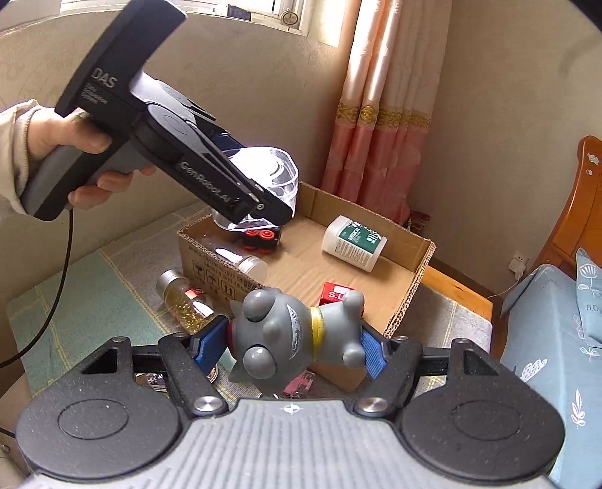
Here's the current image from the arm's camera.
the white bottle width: 84 millimetres
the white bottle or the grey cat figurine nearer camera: the grey cat figurine
